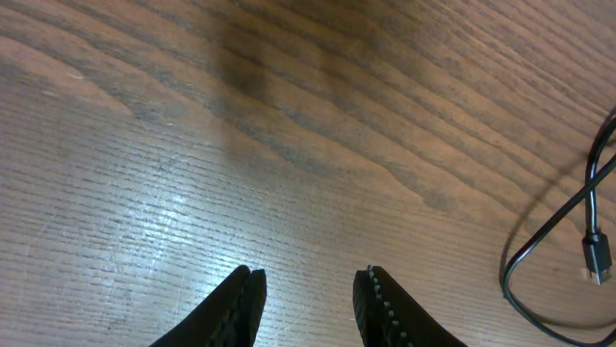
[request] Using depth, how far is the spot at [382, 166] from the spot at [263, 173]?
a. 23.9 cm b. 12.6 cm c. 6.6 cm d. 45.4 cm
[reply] c.
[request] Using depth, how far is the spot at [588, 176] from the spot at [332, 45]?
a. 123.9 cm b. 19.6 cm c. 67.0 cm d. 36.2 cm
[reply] b.
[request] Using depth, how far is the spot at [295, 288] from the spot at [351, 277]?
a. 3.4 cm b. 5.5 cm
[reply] a.
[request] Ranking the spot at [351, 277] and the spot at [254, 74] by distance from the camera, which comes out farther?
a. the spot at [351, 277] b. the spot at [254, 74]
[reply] a.
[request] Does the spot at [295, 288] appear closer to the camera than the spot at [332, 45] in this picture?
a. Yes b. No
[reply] b.
